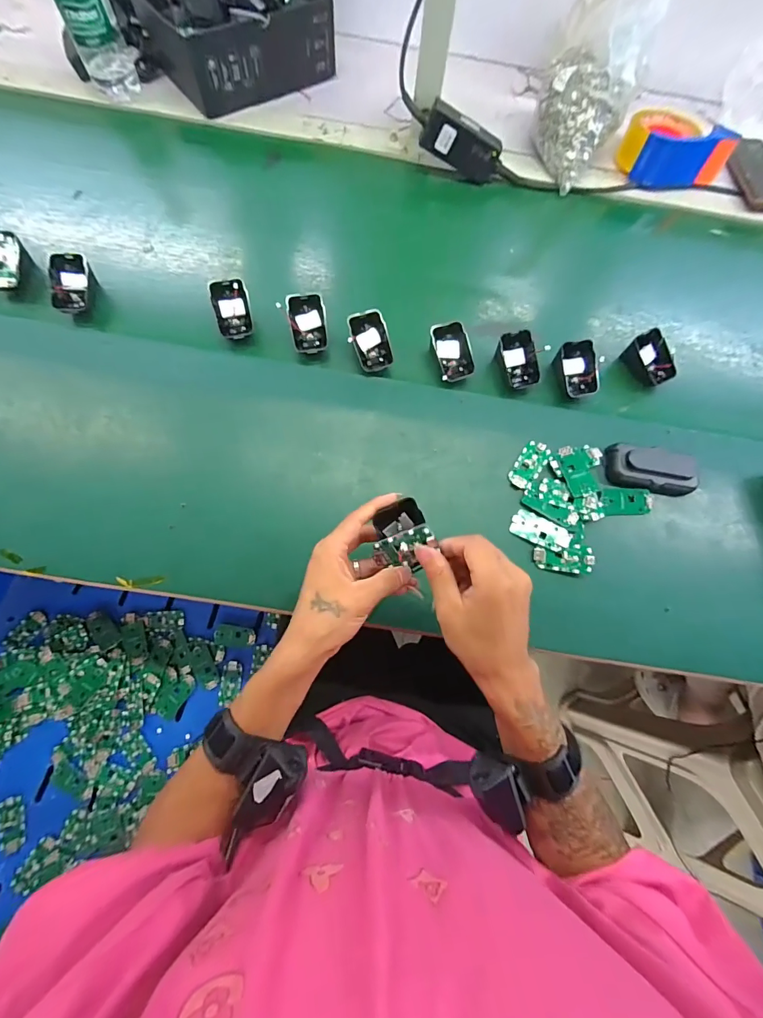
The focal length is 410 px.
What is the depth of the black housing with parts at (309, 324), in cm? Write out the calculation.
Edge pixels: (302, 294), (314, 355)
Real span ~ 7.7 cm
Span in the image = sqrt((314 - 302)**2 + (355 - 294)**2) = 62 px
Distance = focal length * real span / span in the image = 410 * 7.7 / 62 = 50.9 cm
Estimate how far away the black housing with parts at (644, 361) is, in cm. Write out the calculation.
Edge pixels: (637, 335), (661, 384)
Real span ~ 7.2 cm
Span in the image = sqrt((661 - 637)**2 + (384 - 335)**2) = 55 px
Distance = focal length * real span / span in the image = 410 * 7.2 / 55 = 53.7 cm
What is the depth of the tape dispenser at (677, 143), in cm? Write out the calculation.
Edge pixels: (617, 147), (736, 147)
Real span ~ 18.5 cm
Span in the image = 736 - 617 = 119 px
Distance = focal length * real span / span in the image = 410 * 18.5 / 119 = 63.7 cm
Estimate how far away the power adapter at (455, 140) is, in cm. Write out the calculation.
Edge pixels: (425, 119), (497, 171)
Real span ~ 12.9 cm
Span in the image = sqrt((497 - 425)**2 + (171 - 119)**2) = 89 px
Distance = focal length * real span / span in the image = 410 * 12.9 / 89 = 59.4 cm
